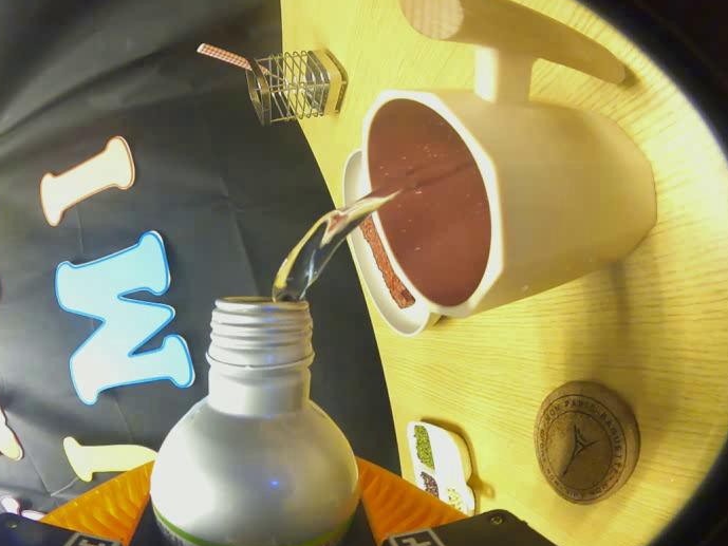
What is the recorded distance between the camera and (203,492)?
0.206 feet

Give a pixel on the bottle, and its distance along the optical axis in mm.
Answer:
(254, 484), 66 mm

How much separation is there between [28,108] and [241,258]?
0.743 m

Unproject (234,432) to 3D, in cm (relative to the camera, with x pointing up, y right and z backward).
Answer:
(-4.6, -3.1, -7.4)

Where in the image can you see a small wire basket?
(293, 85)

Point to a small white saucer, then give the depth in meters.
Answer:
(384, 295), 0.416 meters

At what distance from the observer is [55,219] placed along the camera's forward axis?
0.523m

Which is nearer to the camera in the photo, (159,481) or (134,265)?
(159,481)

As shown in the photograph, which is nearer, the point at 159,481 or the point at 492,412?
the point at 159,481

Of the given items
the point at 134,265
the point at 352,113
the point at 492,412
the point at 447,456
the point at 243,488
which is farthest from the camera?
the point at 134,265

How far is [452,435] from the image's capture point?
1.039ft

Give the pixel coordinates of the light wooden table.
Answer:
[679,304]

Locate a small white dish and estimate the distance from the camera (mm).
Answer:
(441, 465), 337 mm

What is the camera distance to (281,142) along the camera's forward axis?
63.7 cm

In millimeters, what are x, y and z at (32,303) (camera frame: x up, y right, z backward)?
(-49, -678, -474)

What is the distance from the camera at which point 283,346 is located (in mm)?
84

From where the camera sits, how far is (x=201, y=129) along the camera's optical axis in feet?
2.023

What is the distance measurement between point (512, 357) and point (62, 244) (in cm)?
79.1

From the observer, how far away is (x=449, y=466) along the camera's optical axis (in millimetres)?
318

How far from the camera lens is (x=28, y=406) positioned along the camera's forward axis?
1.375 feet

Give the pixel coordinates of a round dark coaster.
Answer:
(584, 443)

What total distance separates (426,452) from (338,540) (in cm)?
34.5

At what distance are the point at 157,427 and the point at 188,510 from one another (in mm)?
572
